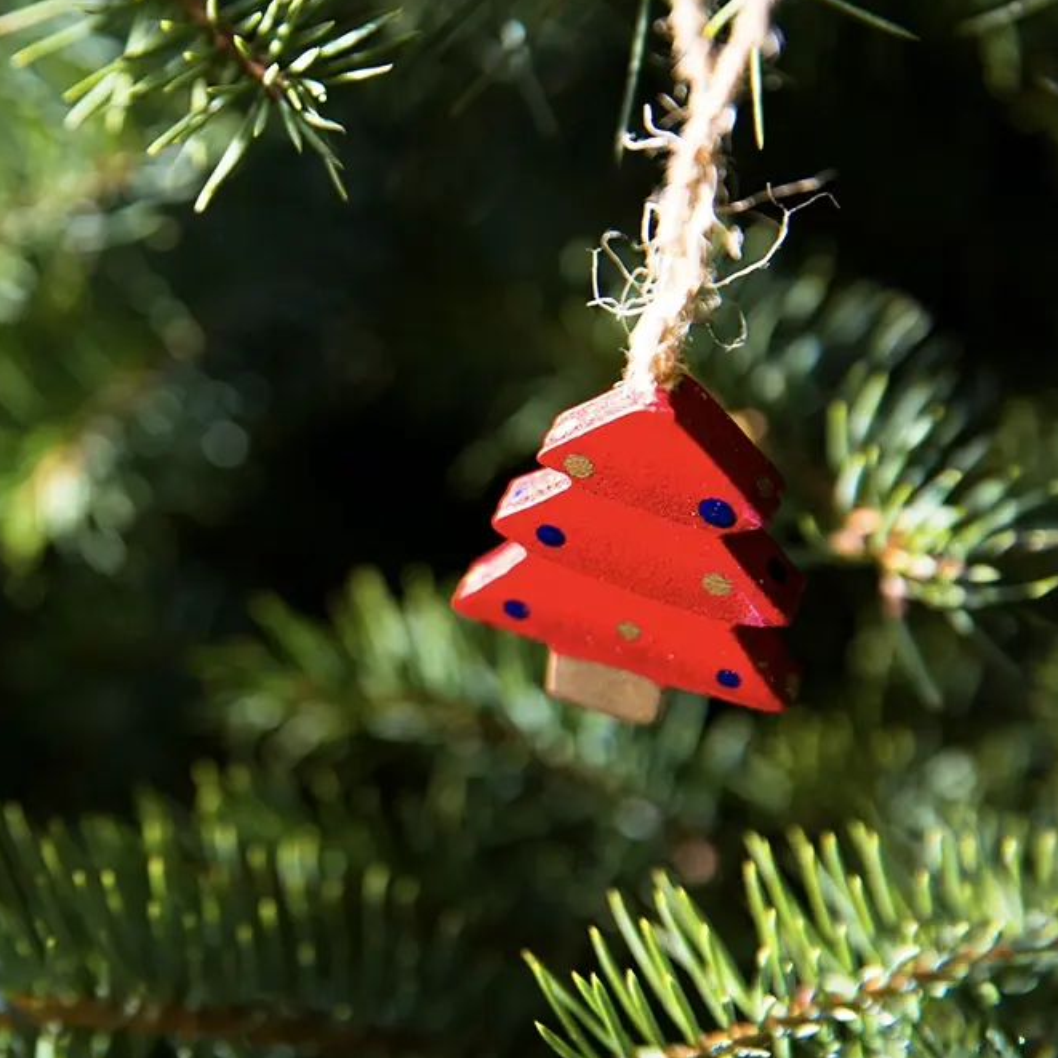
**Question:** What would you say the width of the red christmas tree ornament at [645, 557] is? Give it in centimetres.
**Answer:** I'd estimate 4.1 cm.

**Question:** I want to know how far the red christmas tree ornament at [645, 557] is from the camera. Give it in centimetres.
**Answer:** 26.1 cm.

